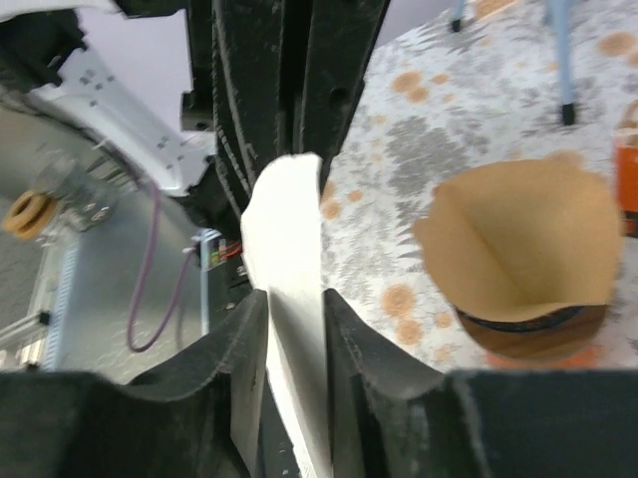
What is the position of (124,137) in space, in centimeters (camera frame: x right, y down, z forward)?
(-22.0, -11.4, 47.5)

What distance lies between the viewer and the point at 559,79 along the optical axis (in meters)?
0.489

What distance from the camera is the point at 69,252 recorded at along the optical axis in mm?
909

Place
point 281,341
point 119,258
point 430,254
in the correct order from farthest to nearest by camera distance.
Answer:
point 119,258 → point 430,254 → point 281,341

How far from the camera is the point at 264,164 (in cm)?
15.3

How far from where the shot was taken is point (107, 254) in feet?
2.742

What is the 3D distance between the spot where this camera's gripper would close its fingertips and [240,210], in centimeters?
5.9

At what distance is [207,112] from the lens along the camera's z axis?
0.196 metres

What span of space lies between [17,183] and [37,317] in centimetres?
35.5

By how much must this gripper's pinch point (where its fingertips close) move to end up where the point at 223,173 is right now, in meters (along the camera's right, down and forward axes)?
(-0.036, -0.050, 0.051)

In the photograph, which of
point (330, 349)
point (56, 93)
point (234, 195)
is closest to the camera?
point (330, 349)

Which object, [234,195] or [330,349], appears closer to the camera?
[330,349]

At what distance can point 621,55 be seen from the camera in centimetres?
53.4

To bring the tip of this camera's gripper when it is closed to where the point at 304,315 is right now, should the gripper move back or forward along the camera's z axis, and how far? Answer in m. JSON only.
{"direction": "back", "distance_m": 0.019}

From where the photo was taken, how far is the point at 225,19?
130 millimetres

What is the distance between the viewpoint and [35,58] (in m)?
0.391

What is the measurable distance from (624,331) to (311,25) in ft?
1.325

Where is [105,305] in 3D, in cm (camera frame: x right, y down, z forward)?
(-38.6, 12.0, 75.4)

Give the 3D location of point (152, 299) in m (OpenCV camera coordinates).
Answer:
(-0.279, 0.101, 0.702)

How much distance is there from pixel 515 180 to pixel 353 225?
32.4 centimetres

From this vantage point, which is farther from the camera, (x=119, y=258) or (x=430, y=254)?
(x=119, y=258)

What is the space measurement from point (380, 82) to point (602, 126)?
33.2cm

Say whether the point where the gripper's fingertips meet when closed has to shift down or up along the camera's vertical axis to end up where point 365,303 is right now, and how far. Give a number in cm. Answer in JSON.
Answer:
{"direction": "down", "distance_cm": 5.8}

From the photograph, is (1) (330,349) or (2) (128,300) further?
(2) (128,300)

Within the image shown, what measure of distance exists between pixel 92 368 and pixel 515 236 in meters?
0.677

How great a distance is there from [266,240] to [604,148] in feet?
1.580

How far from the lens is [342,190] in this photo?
631 millimetres
